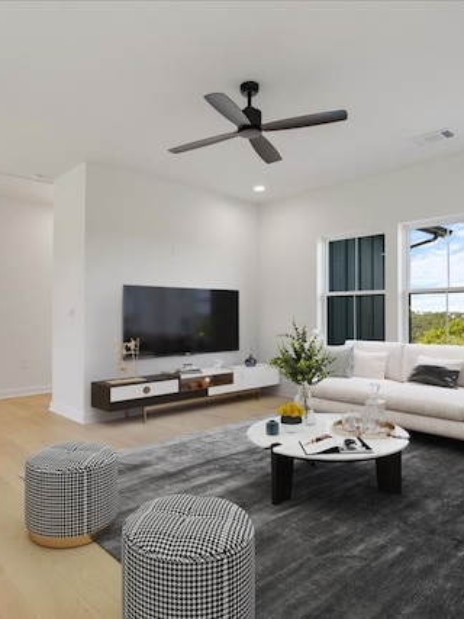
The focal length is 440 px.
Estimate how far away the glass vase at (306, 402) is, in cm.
338.2
